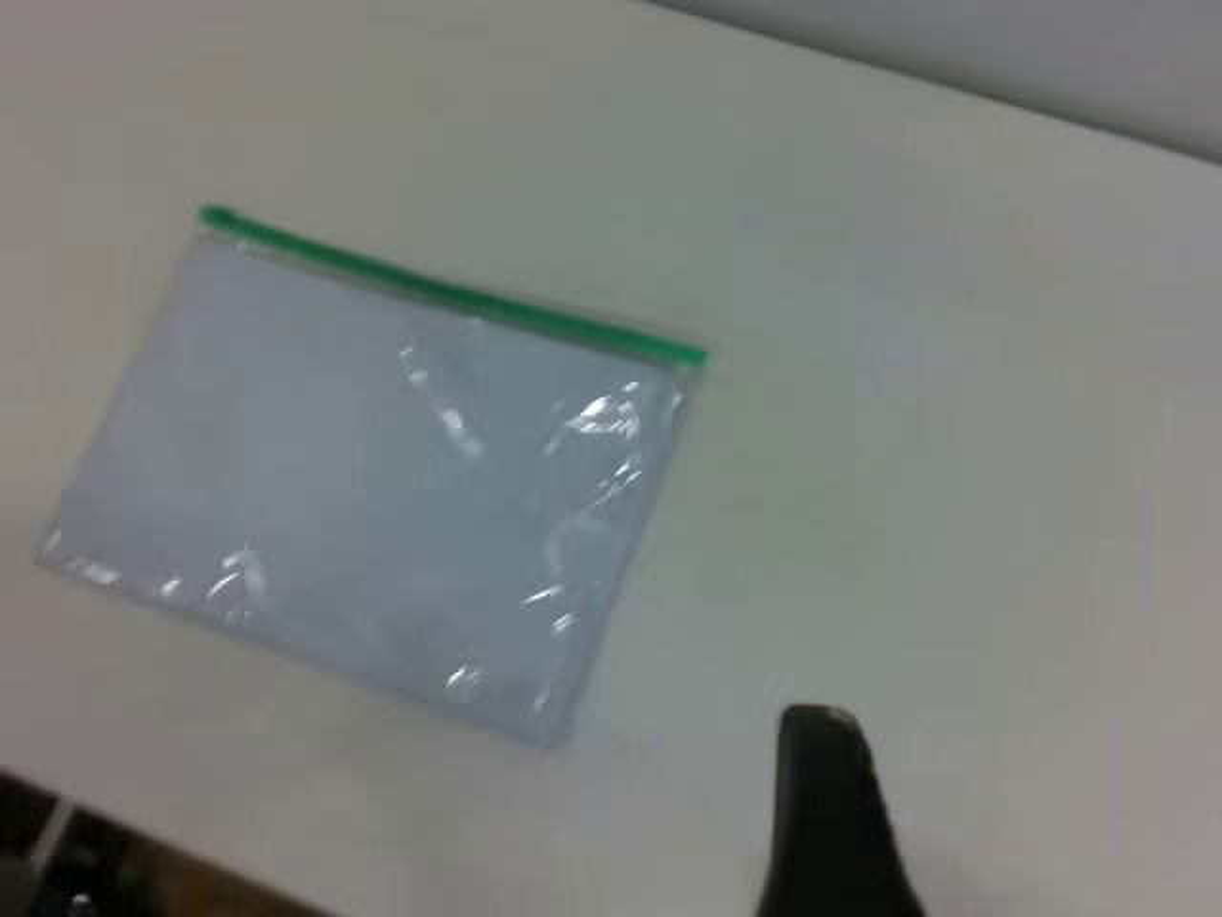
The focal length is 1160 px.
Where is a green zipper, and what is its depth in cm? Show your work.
Position in the image: (604, 335)
Endpoints: (200, 217), (700, 365)
Apparent size = √((700 − 200)² + (365 − 217)²) = 521 px
True size ≈ 32.3 cm
Distance from the camera = focal length × true size ÷ apparent size = 1160 × 32.3 ÷ 521 = 71.9 cm
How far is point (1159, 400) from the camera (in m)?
0.628
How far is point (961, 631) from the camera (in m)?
0.603
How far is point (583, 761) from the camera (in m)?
0.603
